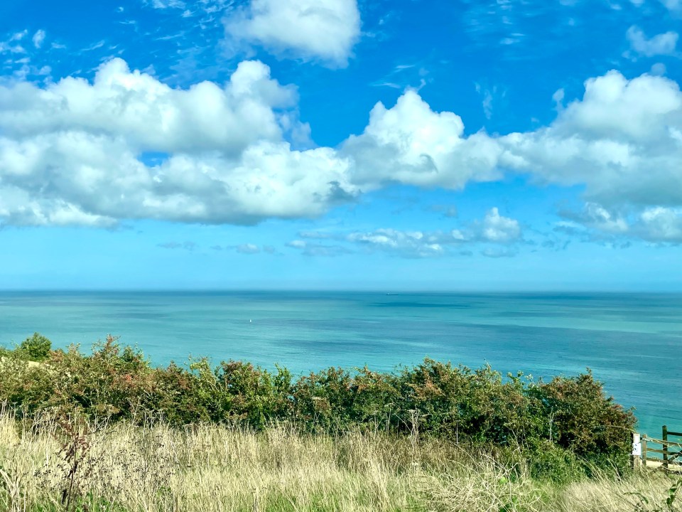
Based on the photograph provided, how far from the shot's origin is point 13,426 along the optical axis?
10289mm

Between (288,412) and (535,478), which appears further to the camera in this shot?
(288,412)

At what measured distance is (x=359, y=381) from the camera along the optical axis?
42.2 ft

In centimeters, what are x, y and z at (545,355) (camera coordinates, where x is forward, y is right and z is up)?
(5766, 2215, -1075)

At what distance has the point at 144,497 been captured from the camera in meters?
5.11

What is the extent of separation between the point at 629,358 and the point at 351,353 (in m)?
28.8

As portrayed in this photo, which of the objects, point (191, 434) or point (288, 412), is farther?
point (288, 412)

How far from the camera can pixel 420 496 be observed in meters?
5.75

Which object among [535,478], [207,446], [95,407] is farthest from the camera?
[95,407]

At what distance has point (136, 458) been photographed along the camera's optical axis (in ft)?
19.1

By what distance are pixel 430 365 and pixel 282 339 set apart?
58020 mm

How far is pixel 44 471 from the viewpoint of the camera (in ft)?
18.1

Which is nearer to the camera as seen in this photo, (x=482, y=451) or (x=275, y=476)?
(x=275, y=476)

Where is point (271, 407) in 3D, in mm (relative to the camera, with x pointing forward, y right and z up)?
(12875, -1677, -3656)

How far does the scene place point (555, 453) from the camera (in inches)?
478

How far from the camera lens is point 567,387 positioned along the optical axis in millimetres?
13359

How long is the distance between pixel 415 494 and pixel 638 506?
2.46m

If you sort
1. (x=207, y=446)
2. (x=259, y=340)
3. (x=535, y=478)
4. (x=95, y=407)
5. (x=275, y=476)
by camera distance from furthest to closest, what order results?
(x=259, y=340) > (x=95, y=407) > (x=535, y=478) > (x=207, y=446) > (x=275, y=476)

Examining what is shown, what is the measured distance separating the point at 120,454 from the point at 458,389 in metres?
8.72

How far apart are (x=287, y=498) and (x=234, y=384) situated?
735 centimetres

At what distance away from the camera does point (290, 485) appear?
261 inches

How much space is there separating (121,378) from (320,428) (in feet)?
16.3

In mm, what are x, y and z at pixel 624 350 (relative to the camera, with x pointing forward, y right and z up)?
(60312, 32114, -10758)
